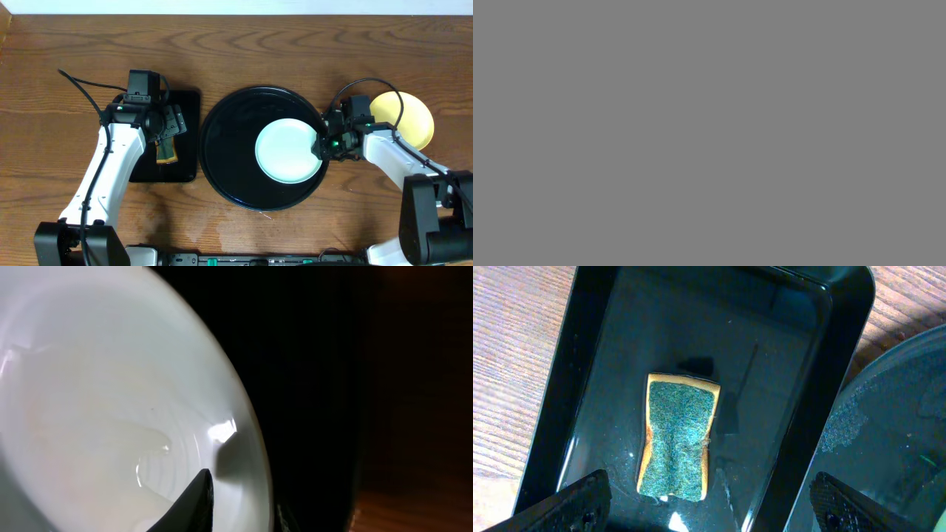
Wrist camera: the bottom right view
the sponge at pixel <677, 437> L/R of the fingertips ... left
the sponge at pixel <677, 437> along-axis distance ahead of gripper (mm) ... 74
